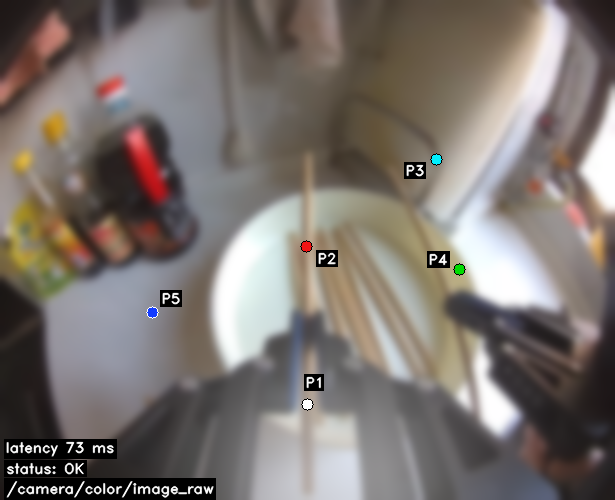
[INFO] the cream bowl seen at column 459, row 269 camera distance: 25.0 cm
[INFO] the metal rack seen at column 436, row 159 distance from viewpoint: 24.7 cm
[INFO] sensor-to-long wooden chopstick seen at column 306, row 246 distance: 14.7 cm
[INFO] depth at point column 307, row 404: 10.5 cm
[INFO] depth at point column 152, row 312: 26.5 cm
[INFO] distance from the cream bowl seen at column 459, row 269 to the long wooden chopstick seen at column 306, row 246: 21.9 cm
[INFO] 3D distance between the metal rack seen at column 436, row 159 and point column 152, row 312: 42.5 cm
